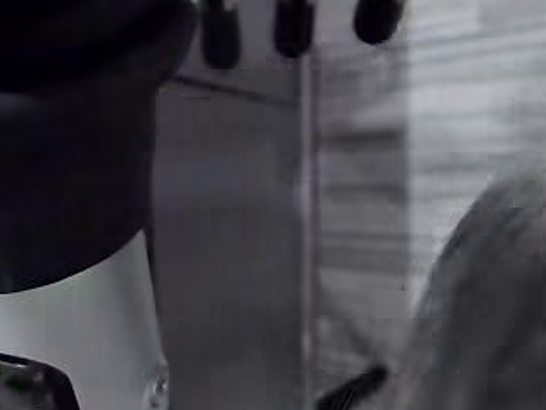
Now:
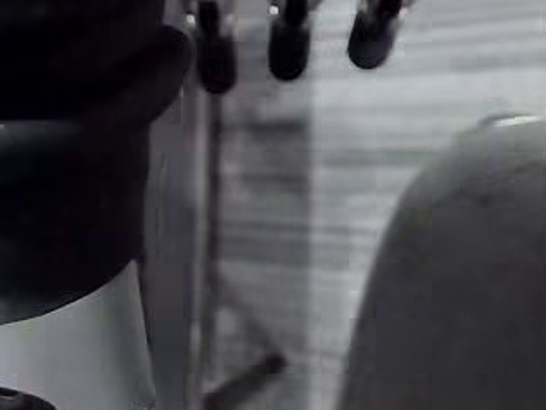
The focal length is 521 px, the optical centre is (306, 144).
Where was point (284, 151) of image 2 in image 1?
[382, 159]
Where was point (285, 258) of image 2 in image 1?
[385, 267]
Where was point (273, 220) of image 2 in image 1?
[373, 228]
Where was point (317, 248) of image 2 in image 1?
[417, 256]
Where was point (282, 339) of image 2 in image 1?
[384, 348]
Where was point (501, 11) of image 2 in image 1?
out of view
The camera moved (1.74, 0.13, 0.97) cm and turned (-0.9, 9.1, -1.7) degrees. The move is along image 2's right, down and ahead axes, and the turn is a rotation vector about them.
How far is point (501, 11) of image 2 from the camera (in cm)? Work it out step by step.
In image 1: out of view, so can't triangulate
Depth by eye ≈ 54.9 cm
